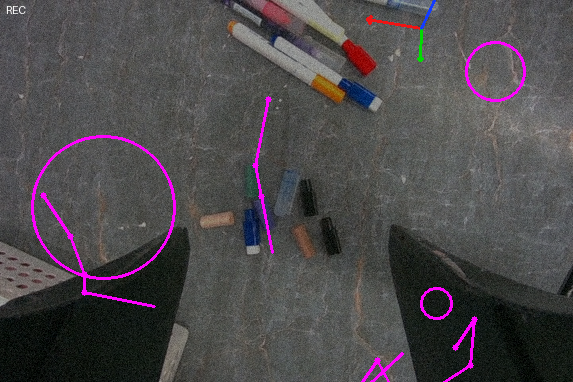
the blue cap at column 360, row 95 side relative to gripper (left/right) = right
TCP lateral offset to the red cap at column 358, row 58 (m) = right: 0.060
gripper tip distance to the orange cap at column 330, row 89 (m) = 0.188
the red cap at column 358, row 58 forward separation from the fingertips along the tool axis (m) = 0.194
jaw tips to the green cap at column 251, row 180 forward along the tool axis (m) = 0.129
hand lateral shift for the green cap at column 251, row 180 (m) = left: 0.034
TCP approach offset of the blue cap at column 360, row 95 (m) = 0.170
